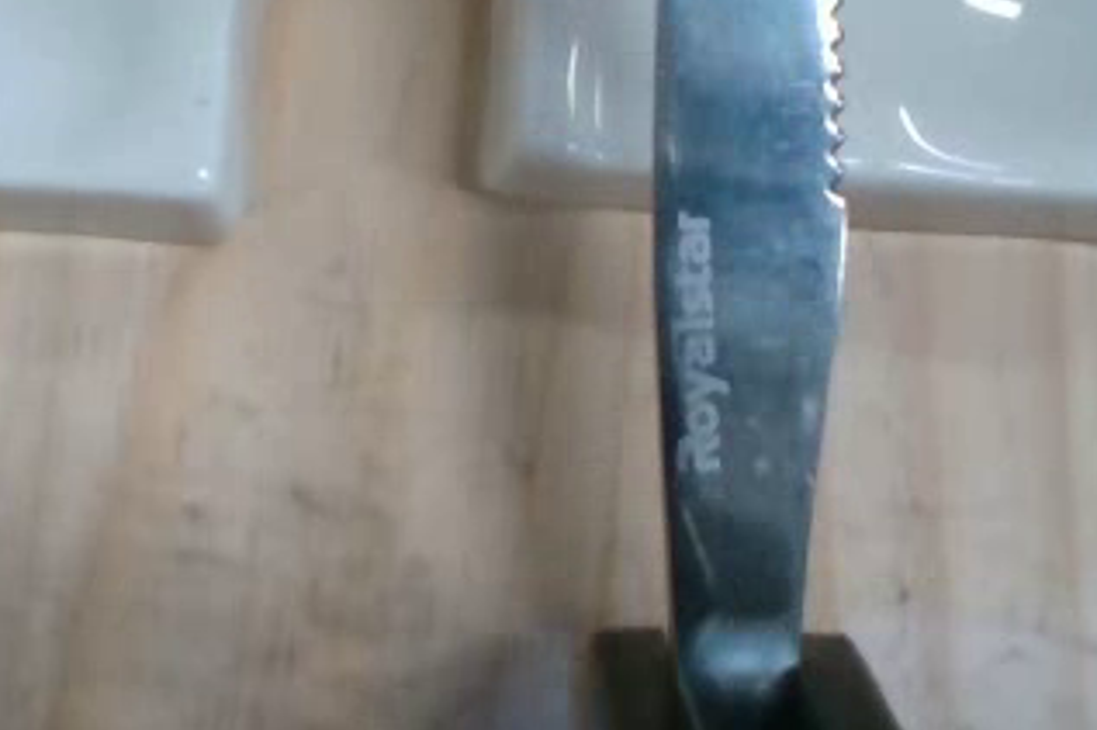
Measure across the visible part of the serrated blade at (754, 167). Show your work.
Physical size ≈ 1.4 cm
Edge pixels: (655, 167), (835, 167)
Size in pixels = 835 - 655 = 180 px
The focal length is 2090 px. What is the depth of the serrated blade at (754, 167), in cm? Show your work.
Depth = focal length × physical size / size in pixels = 2090 × 1.4 / 180 = 16.3 cm
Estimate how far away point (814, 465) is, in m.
0.174
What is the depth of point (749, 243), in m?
0.170
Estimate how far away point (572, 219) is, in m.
0.236
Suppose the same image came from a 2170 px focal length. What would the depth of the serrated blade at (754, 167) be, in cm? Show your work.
Depth = focal length × physical size / size in pixels = 2170 × 1.4 / 180 = 16.9 cm
